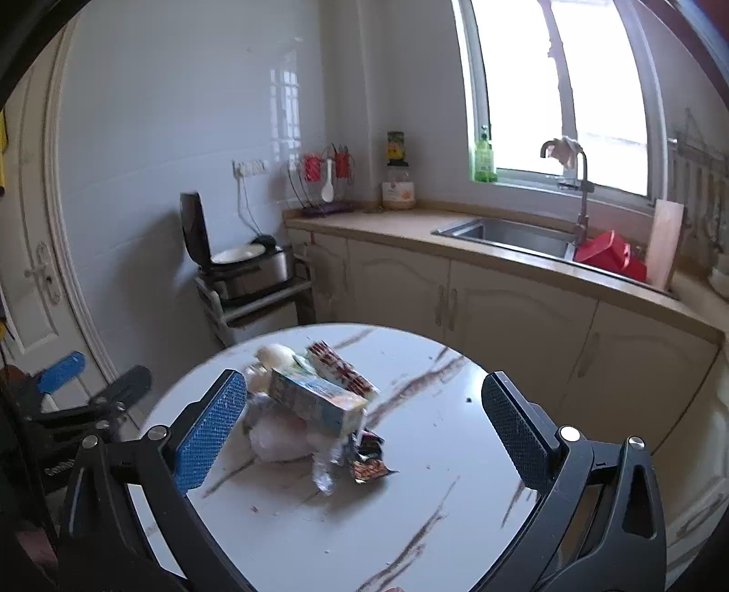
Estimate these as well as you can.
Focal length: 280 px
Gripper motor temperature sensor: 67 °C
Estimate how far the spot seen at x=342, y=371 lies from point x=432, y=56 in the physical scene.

54.1 inches

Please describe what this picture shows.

The picture shows a kitchen in which a pile of packaging and wrappers rests on a round table in front of a gripper, with a counter, a sink and a bright window in the background.

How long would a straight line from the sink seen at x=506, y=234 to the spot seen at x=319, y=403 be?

39.4 inches

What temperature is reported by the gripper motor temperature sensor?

The gripper motor temperature sensor reports 67 °C.

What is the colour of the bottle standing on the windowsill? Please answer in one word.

Green

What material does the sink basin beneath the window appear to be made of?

Stainless steel

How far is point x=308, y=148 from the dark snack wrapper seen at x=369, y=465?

51.6 inches

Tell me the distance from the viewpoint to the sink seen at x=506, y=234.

38.8 inches

